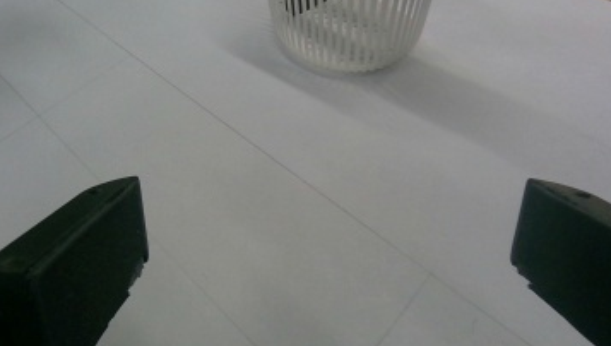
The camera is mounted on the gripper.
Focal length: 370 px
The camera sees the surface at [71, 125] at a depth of 28.6 cm.
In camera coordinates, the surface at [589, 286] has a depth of 7.4 cm.
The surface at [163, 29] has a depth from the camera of 34.4 cm.
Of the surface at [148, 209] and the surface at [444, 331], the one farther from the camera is the surface at [148, 209].
